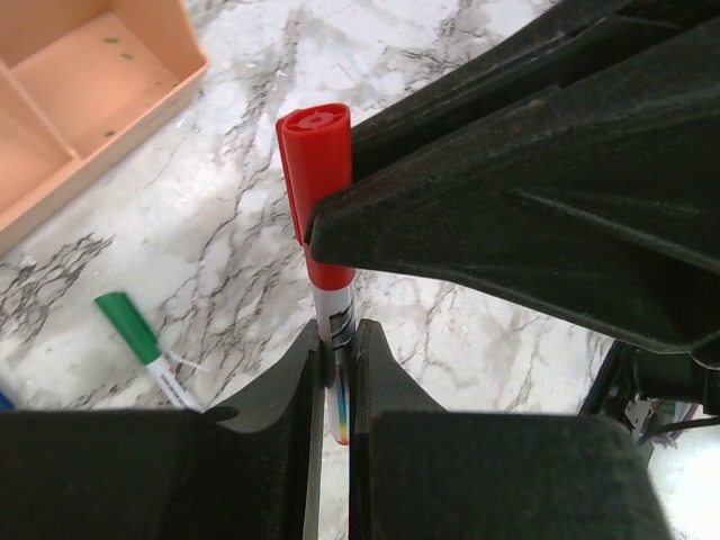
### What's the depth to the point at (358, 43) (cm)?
32.7 cm

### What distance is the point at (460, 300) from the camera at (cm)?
35.8 cm

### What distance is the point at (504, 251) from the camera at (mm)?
85 mm

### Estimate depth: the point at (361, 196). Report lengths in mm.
76 mm

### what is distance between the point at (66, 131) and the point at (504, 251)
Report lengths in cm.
23.6 cm

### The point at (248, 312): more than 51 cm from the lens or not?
nope

